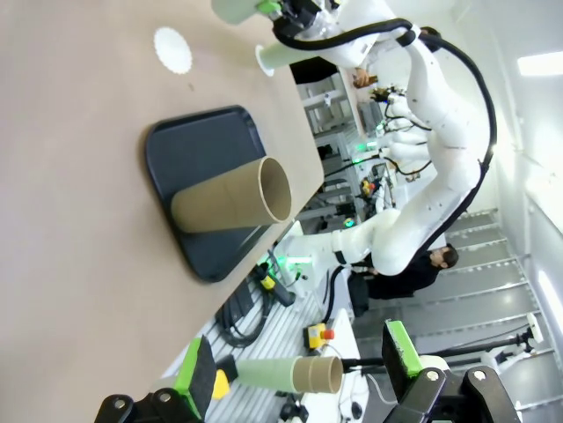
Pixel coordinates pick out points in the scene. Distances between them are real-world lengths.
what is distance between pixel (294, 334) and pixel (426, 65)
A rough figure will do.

roughly 86 centimeters

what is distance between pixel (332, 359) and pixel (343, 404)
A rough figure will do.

roughly 58 centimeters

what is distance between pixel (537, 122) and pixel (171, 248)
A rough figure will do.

roughly 373 centimeters

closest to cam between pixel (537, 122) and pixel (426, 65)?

pixel (426, 65)

